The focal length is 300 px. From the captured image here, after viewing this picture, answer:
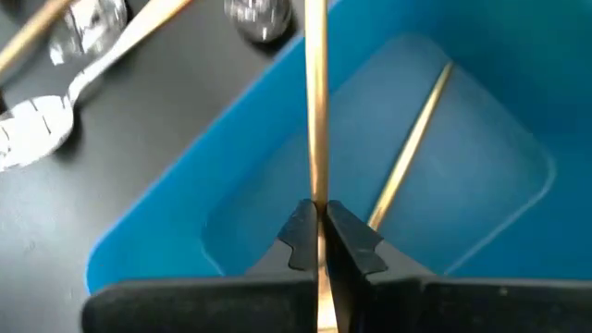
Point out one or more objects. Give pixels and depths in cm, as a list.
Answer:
- thin gold spoon handle [315,110]: 9.4 cm
- bright blue plastic tray [481,185]: 14.6 cm

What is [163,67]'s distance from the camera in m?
0.176

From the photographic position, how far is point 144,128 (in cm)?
17.8

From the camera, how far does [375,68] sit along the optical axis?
154 millimetres

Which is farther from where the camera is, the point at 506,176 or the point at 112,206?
the point at 112,206

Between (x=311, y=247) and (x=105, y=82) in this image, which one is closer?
(x=311, y=247)

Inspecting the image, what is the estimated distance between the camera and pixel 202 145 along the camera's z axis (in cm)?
10.2

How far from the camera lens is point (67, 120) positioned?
0.584ft

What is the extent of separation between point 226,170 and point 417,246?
0.337ft

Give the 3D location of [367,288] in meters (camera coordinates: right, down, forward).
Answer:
(0.015, 0.025, 0.061)

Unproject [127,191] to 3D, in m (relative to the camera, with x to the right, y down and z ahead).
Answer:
(-0.101, 0.016, 0.181)

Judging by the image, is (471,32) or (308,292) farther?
(471,32)

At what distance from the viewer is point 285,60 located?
0.098m

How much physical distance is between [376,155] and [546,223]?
0.080m

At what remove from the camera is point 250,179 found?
0.166m

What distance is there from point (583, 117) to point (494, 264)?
0.073 m

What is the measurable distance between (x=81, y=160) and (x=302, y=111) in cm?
14.2

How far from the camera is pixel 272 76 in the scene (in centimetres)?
10.0
